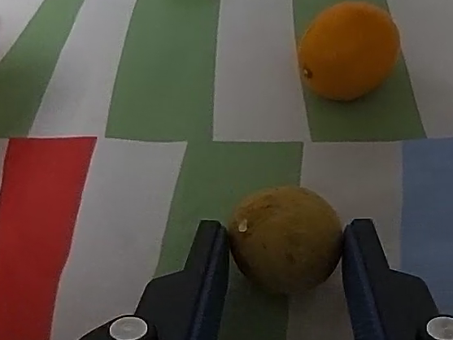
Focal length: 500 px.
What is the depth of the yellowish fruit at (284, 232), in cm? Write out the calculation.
Physical size ≈ 2.6 cm
Endpoints: (277, 187), (295, 293)
Size in pixels = √((295 − 277)² + (293 − 187)²) = 108 px
Distance = focal length × physical size / size in pixels = 500 × 2.6 / 108 = 12.0 cm
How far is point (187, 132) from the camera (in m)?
0.16
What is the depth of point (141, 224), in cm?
14.2
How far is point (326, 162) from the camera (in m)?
0.15
